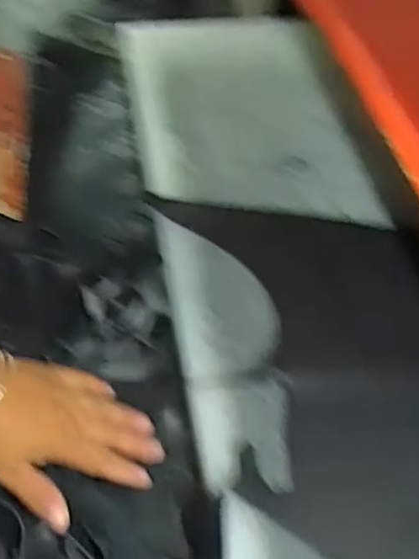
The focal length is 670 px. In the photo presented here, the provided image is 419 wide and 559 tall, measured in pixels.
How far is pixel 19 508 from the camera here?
0.46 m

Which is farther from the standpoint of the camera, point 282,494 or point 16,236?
point 16,236

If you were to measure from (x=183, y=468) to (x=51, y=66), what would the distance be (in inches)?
19.69

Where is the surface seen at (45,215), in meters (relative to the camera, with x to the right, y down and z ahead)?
(-0.170, -0.067, 0.682)

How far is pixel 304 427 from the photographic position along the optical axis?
53.7cm

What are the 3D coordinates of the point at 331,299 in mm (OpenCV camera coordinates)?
(109, 18, 609)

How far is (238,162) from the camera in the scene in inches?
28.09

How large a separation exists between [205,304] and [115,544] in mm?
213

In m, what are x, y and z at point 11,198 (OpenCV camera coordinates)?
(-0.205, -0.084, 0.674)

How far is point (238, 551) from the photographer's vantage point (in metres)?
0.47

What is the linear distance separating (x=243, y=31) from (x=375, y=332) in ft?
1.50

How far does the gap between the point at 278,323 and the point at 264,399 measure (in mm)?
77

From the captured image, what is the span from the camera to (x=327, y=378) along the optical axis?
1.849 feet

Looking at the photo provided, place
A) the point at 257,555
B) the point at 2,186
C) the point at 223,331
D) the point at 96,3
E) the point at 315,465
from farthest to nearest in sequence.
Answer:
the point at 96,3, the point at 2,186, the point at 223,331, the point at 315,465, the point at 257,555

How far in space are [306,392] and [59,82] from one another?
47.5cm

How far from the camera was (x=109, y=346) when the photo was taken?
582 mm

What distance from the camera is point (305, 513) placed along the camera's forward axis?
49.5 centimetres

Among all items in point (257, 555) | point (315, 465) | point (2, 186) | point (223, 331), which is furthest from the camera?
point (2, 186)

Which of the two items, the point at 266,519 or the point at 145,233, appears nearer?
the point at 266,519

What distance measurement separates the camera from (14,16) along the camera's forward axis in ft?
3.93

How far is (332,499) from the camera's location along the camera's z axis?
19.81 inches

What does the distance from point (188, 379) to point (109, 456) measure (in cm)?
9.0

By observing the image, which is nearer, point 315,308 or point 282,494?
point 282,494
